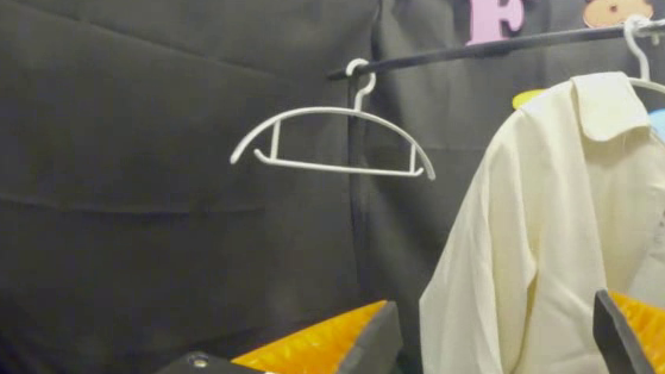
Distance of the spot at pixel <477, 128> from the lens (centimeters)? 109.4 centimeters
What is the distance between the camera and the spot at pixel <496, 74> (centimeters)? 106.4 centimeters
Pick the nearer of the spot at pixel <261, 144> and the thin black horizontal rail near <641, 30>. the thin black horizontal rail near <641, 30>
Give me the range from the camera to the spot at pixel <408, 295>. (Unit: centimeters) 119.8 centimeters
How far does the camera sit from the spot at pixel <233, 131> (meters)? 0.959 meters
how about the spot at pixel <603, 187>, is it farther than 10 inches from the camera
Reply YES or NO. YES
